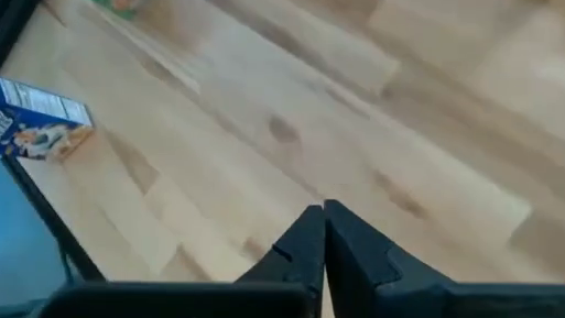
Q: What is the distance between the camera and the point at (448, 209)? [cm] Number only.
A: 27.3
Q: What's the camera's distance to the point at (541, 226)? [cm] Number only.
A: 24.7
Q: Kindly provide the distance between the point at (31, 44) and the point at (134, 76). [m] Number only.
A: 0.223
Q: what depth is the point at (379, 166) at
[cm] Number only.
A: 29.8
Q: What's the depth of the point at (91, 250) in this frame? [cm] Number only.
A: 41.5
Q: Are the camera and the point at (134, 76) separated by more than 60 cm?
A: no
